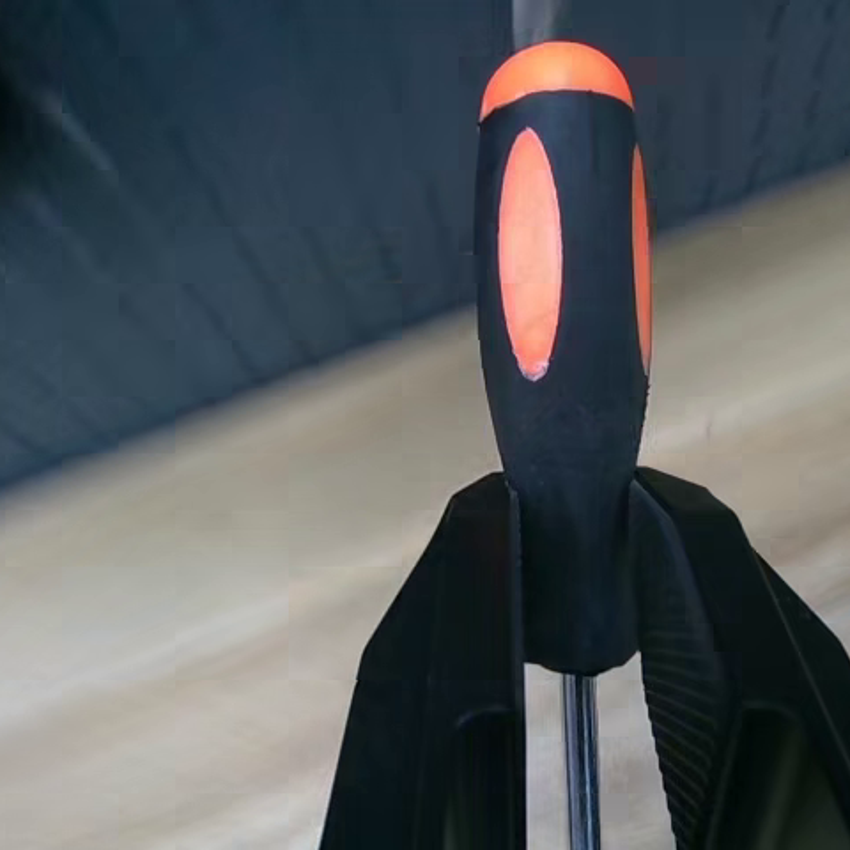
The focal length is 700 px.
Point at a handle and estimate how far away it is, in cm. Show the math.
Position in the image: (560, 181)
Edges: (563, 43), (563, 670)
Size in pixels = 670 - 43 = 627 px
Real size: about 7.9 cm
Depth = focal length * real size / size in pixels = 700 * 7.9 / 627 = 8.8 cm
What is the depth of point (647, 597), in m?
0.09
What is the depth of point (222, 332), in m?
0.28
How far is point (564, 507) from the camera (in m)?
0.09
